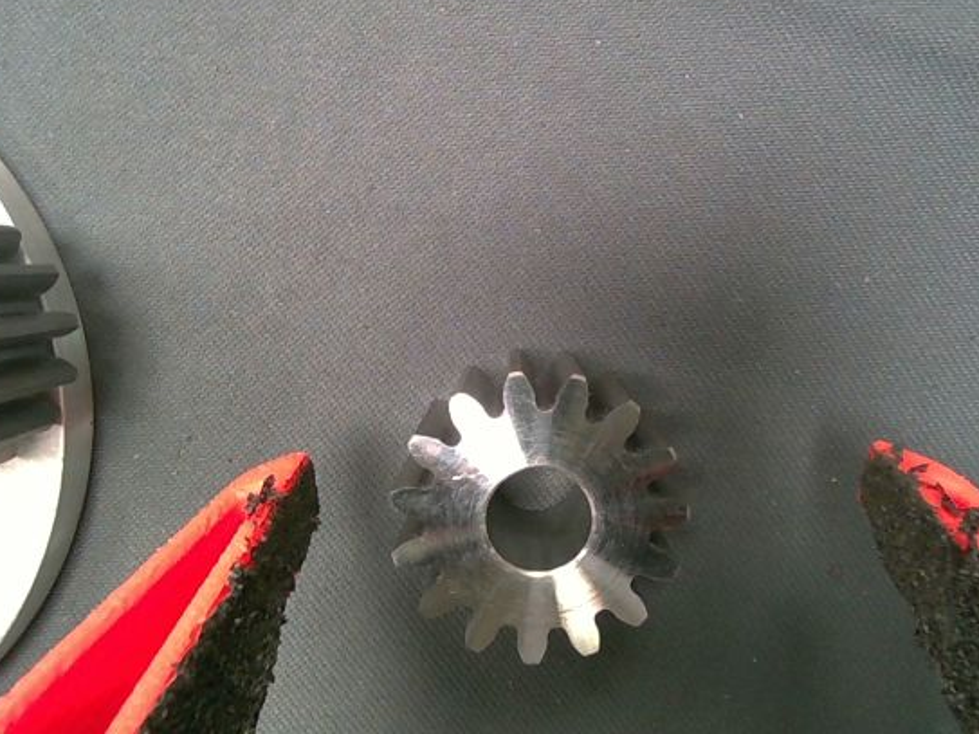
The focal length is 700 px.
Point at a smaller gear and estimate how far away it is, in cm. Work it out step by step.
Pixel: (525, 458)
Endpoints: (442, 614), (638, 417)
Apparent size = sqrt((638 - 442)^2 + (614 - 417)^2) = 278 px
Real size: about 3.9 cm
Distance = focal length * real size / apparent size = 700 * 3.9 / 278 = 9.8 cm
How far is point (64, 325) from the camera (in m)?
0.106
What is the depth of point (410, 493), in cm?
9.5
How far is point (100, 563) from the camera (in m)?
0.120
